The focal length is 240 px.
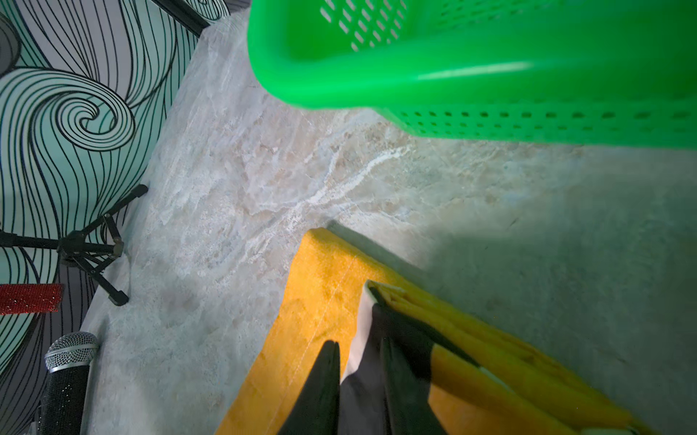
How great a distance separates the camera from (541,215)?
0.12m

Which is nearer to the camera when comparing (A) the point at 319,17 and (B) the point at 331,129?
(A) the point at 319,17

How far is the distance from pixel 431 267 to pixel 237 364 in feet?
0.60

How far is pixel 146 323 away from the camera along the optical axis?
1.060ft

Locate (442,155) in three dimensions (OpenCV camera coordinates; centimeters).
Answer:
(5.6, -3.5, 15.0)

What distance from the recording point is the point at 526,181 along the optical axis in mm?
122

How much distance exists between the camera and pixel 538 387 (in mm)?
91

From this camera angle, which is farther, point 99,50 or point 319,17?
point 99,50

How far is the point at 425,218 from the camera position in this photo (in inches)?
5.76

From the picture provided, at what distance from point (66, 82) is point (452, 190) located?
0.65m

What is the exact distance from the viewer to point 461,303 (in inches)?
4.90

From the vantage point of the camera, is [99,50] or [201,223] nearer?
[201,223]

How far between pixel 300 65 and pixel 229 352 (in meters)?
0.23

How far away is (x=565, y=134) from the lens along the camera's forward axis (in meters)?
0.11

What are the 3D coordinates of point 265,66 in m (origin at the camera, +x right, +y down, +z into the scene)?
(-0.034, -0.056, 0.099)

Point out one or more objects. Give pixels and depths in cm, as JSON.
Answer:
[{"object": "pillowcase", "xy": [320, 301], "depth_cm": 16.1}, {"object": "basket", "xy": [452, 75], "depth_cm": 6.1}]

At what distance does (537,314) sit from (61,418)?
54.8 centimetres

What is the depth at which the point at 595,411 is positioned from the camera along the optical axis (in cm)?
8.5
